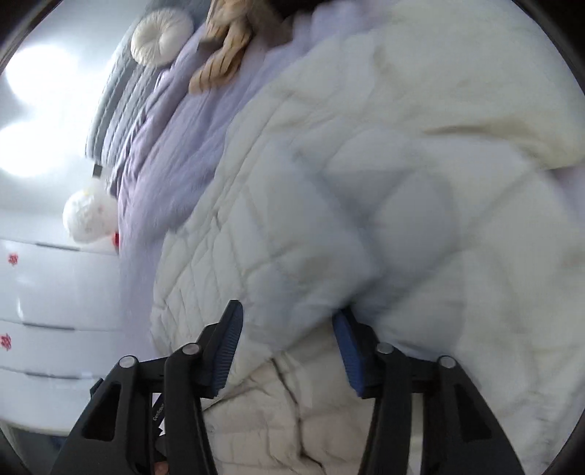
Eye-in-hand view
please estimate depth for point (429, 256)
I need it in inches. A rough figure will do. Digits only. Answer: 4
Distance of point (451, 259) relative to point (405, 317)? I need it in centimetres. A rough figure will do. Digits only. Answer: 4
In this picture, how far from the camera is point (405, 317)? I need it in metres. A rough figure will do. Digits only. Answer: 0.11
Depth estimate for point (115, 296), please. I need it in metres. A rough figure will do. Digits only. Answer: 1.64
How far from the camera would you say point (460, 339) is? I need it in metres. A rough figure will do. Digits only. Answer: 0.08
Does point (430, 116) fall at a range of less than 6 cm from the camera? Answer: no
